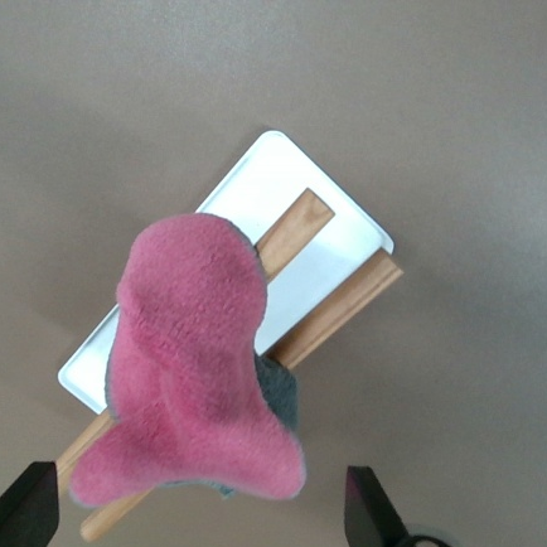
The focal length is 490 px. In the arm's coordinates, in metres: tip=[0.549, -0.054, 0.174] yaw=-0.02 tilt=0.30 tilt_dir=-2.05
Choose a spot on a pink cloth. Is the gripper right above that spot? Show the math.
Pink cloth: pixel (197, 421)
Going straight down, the gripper lands at: (210, 462)
Gap right in the picture: about -0.004 m
Gap up in the picture: about 0.018 m
Picture right, in the arm's axes = (cos(yaw), sin(yaw)) = (cos(-0.02), sin(-0.02)) = (1.000, -0.020)
Picture up, in the arm's axes = (-sin(yaw), cos(yaw)) = (0.020, 1.000)
Move = gap right * picture right + gap up * picture up = -0.004 * (1.000, -0.020) + 0.018 * (0.020, 1.000) = (-0.004, 0.018) m
Goal = tip + move = (0.549, -0.054) + (-0.004, 0.018) = (0.545, -0.036) m
Distance to move = sqrt((-0.004)^2 + 0.018^2) = 0.018 m
Lined up (within 0.02 m)? 0.018 < 0.02, so yes
